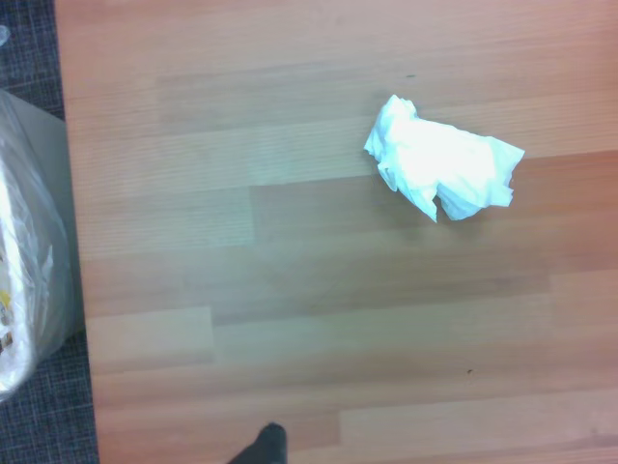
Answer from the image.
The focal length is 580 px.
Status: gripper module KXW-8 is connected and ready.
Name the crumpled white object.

A crumpled tissue

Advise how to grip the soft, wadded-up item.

Pinch it gently around the middle

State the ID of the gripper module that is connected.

KXW-8

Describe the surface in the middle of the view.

It is a wooden surface made of light and reddish-brown strips.

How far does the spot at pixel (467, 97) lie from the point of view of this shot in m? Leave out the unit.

0.412

